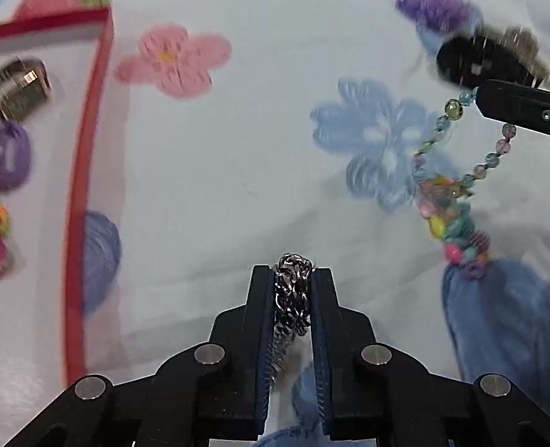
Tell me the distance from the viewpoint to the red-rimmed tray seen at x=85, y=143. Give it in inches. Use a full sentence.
From where the picture was taken, the red-rimmed tray seen at x=85, y=143 is about 7.4 inches away.
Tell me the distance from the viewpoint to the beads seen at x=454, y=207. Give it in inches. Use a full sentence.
From where the picture was taken, the beads seen at x=454, y=207 are about 8.7 inches away.
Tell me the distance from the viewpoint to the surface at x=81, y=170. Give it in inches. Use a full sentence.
From where the picture was taken, the surface at x=81, y=170 is about 7.0 inches away.
